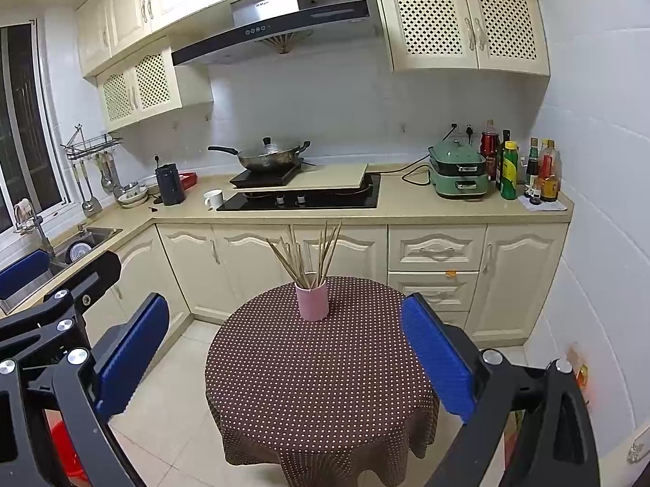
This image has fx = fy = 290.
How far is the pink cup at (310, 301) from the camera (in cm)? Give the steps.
True size ~ 7.9 cm
Endpoints: (297, 302), (328, 300)
Size in pixels = sqrt((328 - 297)**2 + (302 - 300)**2) = 31 px
Depth = focal length * true size / size in pixels = 290 * 7.9 / 31 = 73.9 cm
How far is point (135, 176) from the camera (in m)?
1.97
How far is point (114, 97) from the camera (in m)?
1.57
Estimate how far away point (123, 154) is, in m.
1.85
